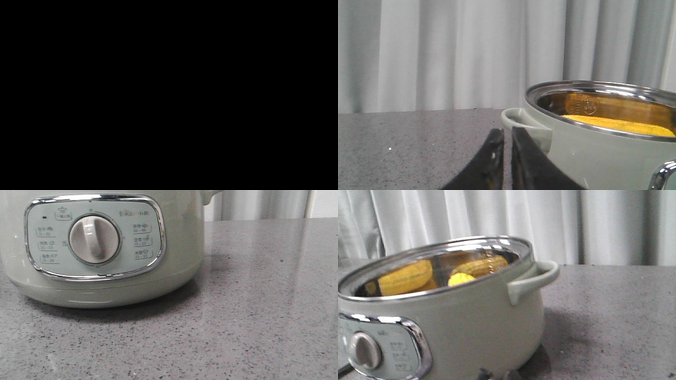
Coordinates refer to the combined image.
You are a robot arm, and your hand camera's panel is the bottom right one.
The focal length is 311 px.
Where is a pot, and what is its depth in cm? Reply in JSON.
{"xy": [450, 316], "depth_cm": 29.1}
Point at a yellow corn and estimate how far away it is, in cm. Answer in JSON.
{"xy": [406, 277], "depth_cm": 46.1}
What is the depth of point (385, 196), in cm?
94.8
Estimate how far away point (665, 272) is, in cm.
59.9
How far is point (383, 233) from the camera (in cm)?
100.8
